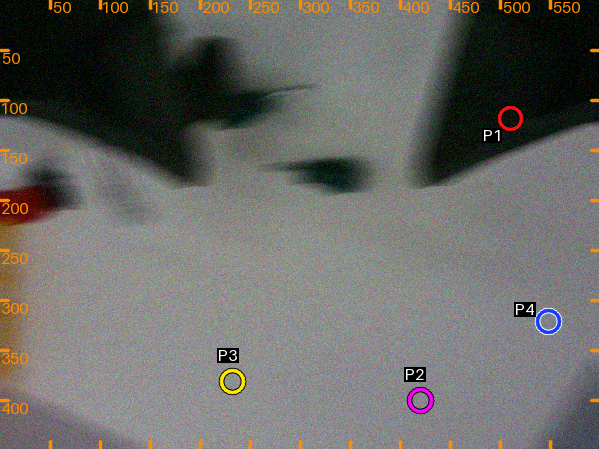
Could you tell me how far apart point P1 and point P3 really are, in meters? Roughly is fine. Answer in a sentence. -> I'd say 0.49 meters.
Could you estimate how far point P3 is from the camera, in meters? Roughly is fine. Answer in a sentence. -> Its depth is about 0.49 meters.
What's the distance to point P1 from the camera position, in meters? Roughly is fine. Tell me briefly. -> Roughly 0.09 meters from the viewpoint.
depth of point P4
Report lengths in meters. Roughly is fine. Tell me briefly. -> Close to 0.37 meters.
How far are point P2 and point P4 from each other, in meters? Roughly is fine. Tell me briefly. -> 0.17 meters or so.
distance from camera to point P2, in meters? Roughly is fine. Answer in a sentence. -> It's 0.42 meters away.
